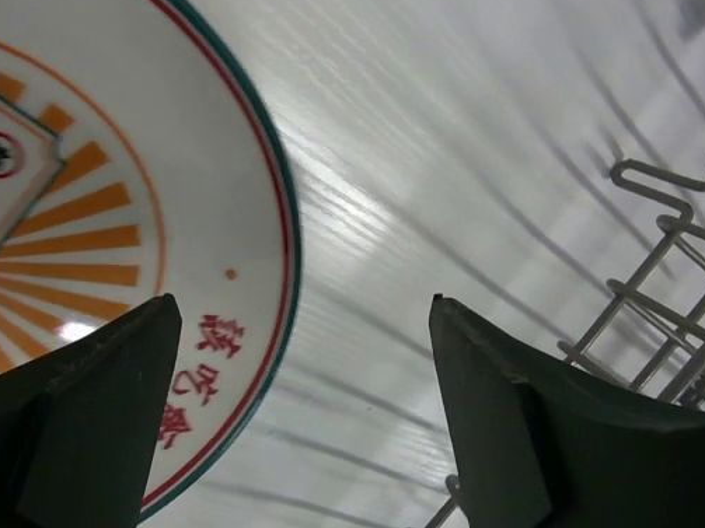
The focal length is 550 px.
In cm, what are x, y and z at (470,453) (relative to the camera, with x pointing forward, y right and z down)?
(11.5, 2.4, 3.8)

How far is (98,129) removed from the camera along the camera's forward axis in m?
0.14

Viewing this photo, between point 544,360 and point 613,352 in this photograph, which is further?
point 613,352

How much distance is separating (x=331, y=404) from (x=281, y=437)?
2.4cm

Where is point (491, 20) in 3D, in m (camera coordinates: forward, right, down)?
(0.184, 0.047, -0.083)

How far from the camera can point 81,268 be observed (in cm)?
15.8

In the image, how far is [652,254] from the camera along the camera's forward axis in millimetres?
247

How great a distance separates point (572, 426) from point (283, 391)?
161 millimetres

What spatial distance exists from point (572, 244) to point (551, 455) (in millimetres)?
190

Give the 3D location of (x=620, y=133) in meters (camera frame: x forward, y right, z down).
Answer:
(0.231, 0.111, -0.055)

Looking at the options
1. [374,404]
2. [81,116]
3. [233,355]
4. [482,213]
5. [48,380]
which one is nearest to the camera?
[48,380]

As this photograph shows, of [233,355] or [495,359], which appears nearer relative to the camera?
[495,359]

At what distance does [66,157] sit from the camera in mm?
144

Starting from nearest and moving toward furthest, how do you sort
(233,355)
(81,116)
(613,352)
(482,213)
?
1. (81,116)
2. (233,355)
3. (482,213)
4. (613,352)

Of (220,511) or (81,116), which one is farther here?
(220,511)

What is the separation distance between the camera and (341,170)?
0.18 m

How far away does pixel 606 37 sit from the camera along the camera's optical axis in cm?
20.7

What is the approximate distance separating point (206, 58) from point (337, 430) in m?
0.16

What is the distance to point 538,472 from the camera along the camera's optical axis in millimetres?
79

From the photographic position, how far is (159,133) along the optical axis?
150 mm

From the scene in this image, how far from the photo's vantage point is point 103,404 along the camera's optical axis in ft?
0.33
